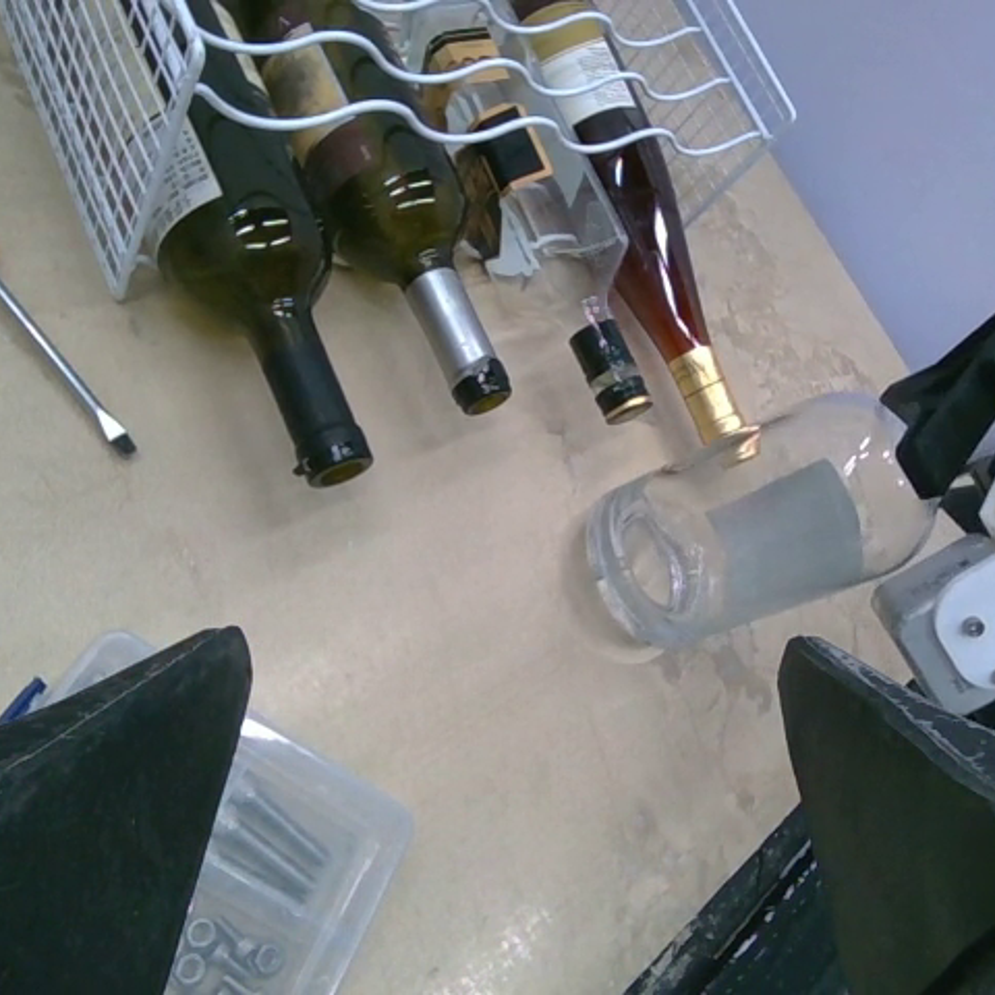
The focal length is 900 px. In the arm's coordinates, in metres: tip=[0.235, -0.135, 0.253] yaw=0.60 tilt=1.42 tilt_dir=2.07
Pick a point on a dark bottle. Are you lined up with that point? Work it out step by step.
Dark bottle: at (243, 253)
Spot straight below the gripper: (178, 864)
Offset right in the picture ~ -0.039 m, after correcting for the viewing angle (in raw pixels, the point is right of the landing spot)
Offset up in the picture ~ 0.225 m
Picture right, in the arm's axes = (cos(yaw), sin(yaw)) = (cos(0.60), sin(0.60)) = (0.825, 0.565)
Picture up, in the arm's axes = (-sin(yaw), cos(yaw)) = (-0.565, 0.825)
Move = offset right * picture right + offset up * picture up = -0.039 * (0.825, 0.565) + 0.225 * (-0.565, 0.825) = (-0.159, 0.164) m
New position = tip + move = (0.235, -0.135) + (-0.159, 0.164) = (0.076, 0.029) m
Length of the move = sqrt((-0.159)**2 + 0.164**2) = 0.228 m
Lined up (within 0.02 m)? 0.228 >= 0.02, so no
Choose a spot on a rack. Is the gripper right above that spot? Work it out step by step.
Rack: at (108, 52)
Spot straight below the gripper: (178, 864)
Offset right in the picture ~ -0.110 m
Offset up in the picture ~ 0.286 m
Picture right, in the arm's axes = (cos(yaw), sin(yaw)) = (cos(0.60), sin(0.60)) = (0.825, 0.565)
Picture up, in the arm's axes = (-sin(yaw), cos(yaw)) = (-0.565, 0.825)
Move = offset right * picture right + offset up * picture up = -0.110 * (0.825, 0.565) + 0.286 * (-0.565, 0.825) = (-0.252, 0.174) m
New position = tip + move = (0.235, -0.135) + (-0.252, 0.174) = (-0.017, 0.039) m
Length of the move = sqrt((-0.252)**2 + 0.174**2) = 0.306 m
Lined up (within 0.02 m)? 0.306 >= 0.02, so no
